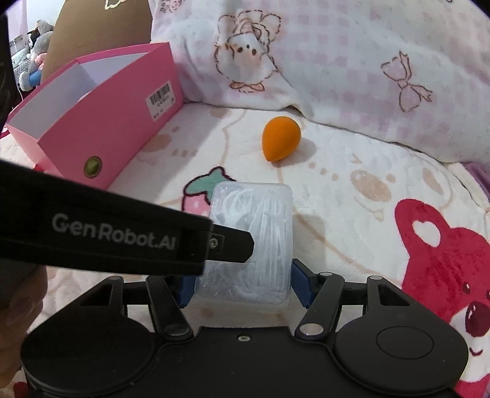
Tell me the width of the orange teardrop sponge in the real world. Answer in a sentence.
Width-wise, the orange teardrop sponge comes in at 3.5cm.
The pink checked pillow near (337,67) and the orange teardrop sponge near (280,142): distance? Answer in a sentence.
distance from the pink checked pillow to the orange teardrop sponge is roughly 11.1cm
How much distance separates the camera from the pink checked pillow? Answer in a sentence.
The distance between the camera and the pink checked pillow comes out to 18.8cm.
